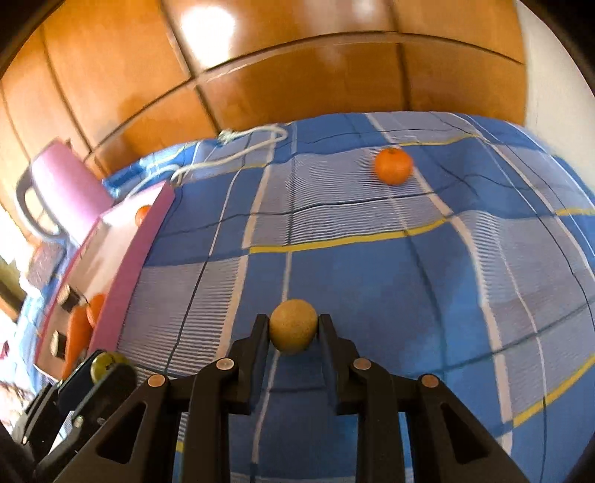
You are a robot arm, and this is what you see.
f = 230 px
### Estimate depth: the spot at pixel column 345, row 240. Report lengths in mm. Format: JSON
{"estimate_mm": 171}

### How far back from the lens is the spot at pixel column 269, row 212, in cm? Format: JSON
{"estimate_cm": 21.9}

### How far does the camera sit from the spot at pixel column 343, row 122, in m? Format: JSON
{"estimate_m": 0.318}

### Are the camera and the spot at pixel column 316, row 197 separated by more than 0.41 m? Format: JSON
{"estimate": false}

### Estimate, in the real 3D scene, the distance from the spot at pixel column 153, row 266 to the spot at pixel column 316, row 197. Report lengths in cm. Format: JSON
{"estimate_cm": 18.6}

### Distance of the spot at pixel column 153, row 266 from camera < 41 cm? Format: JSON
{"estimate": true}

